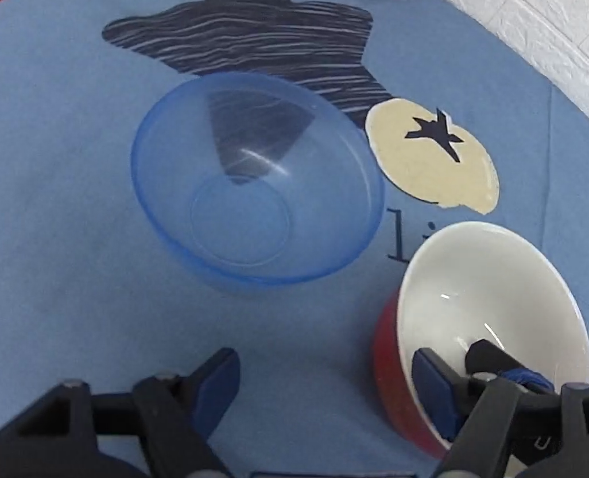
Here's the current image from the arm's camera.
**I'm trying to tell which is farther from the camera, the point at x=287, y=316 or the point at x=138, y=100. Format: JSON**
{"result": "point at x=138, y=100"}

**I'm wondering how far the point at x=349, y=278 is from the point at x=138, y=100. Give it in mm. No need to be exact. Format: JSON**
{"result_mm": 148}

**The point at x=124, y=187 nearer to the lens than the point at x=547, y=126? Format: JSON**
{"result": true}

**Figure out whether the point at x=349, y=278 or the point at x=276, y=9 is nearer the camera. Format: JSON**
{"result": "point at x=349, y=278"}

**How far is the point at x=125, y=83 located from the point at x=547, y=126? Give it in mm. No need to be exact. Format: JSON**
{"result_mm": 378}

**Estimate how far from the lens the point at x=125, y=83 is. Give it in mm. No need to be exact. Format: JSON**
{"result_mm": 220}

